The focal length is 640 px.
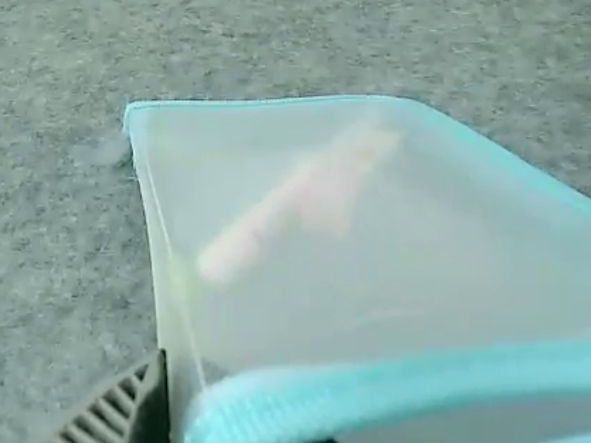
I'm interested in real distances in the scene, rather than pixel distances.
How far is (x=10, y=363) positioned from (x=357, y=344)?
0.109 m

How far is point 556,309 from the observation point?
0.202 m

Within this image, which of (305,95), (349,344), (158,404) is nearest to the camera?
(158,404)

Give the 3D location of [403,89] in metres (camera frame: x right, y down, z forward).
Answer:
(0.044, -0.054, 0.273)

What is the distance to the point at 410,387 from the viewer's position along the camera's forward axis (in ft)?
0.336

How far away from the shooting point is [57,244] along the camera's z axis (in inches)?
8.71

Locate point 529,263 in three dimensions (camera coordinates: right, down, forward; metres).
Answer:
(0.074, 0.014, 0.212)

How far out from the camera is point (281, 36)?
0.959ft

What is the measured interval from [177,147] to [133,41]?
80 mm

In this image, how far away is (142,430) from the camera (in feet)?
0.342

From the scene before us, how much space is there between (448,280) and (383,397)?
0.112 m

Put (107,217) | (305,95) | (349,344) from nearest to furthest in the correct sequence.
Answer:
(349,344) → (107,217) → (305,95)

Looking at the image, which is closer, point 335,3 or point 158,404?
point 158,404

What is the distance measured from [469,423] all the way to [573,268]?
72 millimetres

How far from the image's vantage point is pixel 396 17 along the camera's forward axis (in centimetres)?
30.1

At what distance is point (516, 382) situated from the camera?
10.8cm

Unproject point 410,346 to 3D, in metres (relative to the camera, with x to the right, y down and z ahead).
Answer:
(0.034, 0.037, 0.189)

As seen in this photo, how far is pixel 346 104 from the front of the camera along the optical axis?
26.0cm

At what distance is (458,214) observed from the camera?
223 mm

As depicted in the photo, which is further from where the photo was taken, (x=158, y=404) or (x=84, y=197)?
(x=84, y=197)

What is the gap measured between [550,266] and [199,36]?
0.177 metres

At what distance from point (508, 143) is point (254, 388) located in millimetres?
187

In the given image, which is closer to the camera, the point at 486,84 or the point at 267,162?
the point at 267,162
